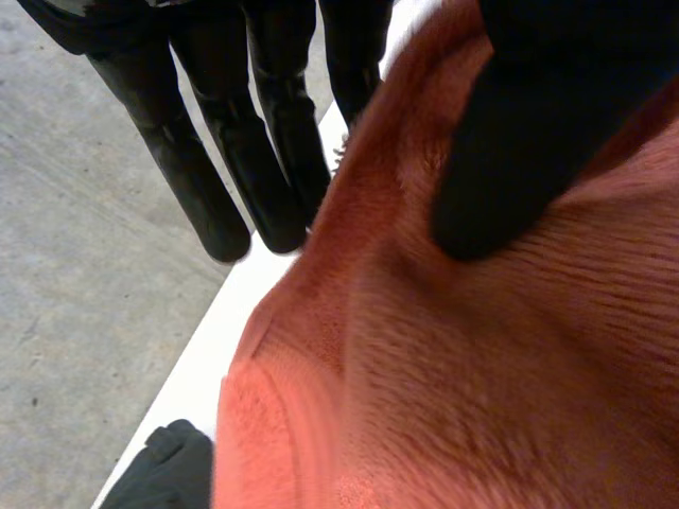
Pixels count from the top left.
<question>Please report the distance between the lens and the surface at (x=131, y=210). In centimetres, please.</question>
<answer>49</answer>
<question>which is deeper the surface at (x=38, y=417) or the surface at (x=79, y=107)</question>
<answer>surface at (x=79, y=107)</answer>
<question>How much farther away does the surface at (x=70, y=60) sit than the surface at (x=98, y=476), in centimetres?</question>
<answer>7</answer>
